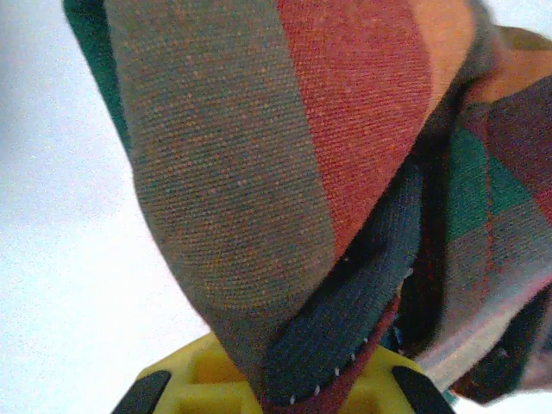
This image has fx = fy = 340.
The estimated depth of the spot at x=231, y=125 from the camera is 5 centimetres.
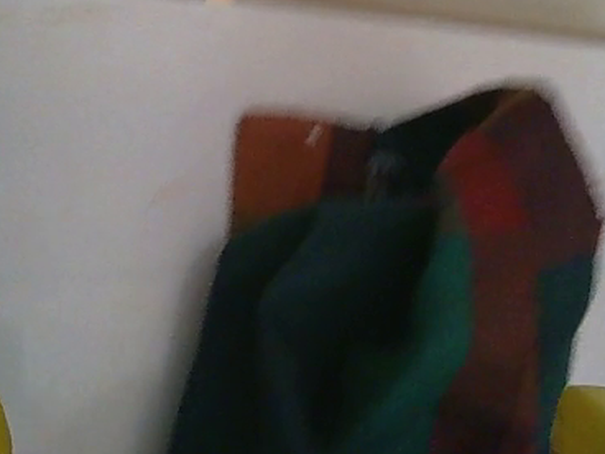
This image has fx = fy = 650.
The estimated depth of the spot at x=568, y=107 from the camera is 29 centimetres.
